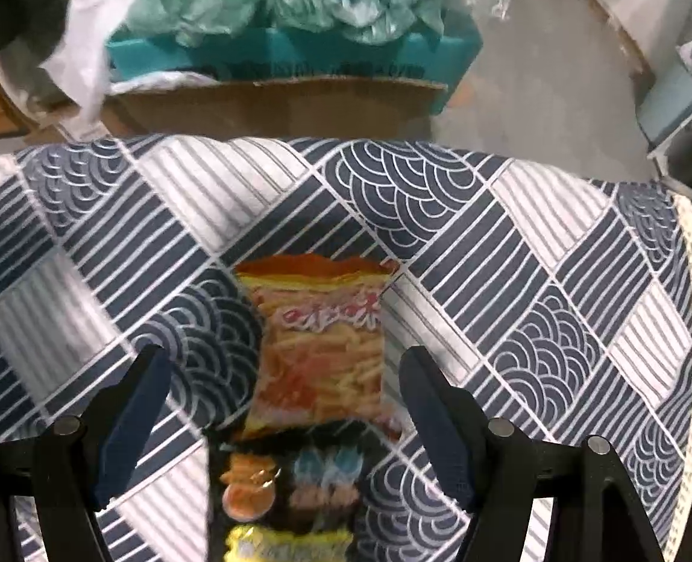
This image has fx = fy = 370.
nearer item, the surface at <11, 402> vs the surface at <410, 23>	surface at <11, 402>
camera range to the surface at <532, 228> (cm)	21.3
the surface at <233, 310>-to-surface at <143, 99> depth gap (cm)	9.2
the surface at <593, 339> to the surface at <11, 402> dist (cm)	37.6
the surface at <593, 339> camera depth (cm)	21.3
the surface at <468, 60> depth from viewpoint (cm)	30.0
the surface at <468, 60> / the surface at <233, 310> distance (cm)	30.9
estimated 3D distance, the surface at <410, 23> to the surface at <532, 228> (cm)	17.7
